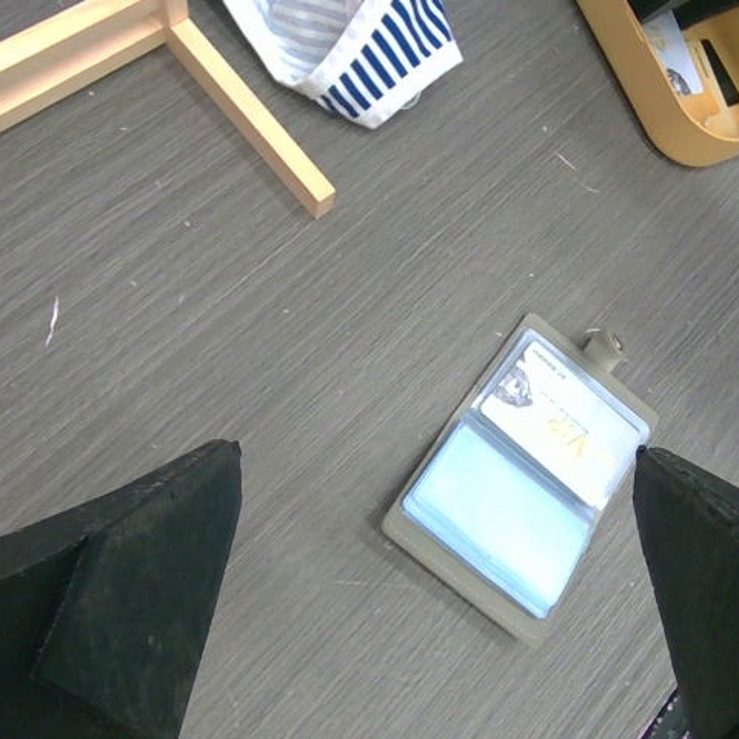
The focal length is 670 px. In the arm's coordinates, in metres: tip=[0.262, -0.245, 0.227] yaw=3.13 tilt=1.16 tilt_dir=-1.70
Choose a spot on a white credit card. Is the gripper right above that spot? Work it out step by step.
White credit card: at (548, 411)
Going straight down, the gripper lands at: (336, 514)
Error right in the image ≈ 0.115 m
Error up in the image ≈ 0.057 m
Image right, in the arm's axes = (cos(yaw), sin(yaw)) = (cos(3.13), sin(3.13)) = (-1.000, 0.012)
Image up, in the arm's axes = (-sin(yaw), cos(yaw)) = (-0.012, -1.000)
Move = error right · image right + error up · image up = 0.115 · (-1.000, 0.012) + 0.057 · (-0.012, -1.000) = (-0.116, -0.056) m
New position = tip + move = (0.262, -0.245) + (-0.116, -0.056) = (0.146, -0.301) m
Distance to move = √((-0.116)² + (-0.056)²) = 0.129 m
Lined up (within 0.02 m)? 0.129 ≥ 0.02, so no
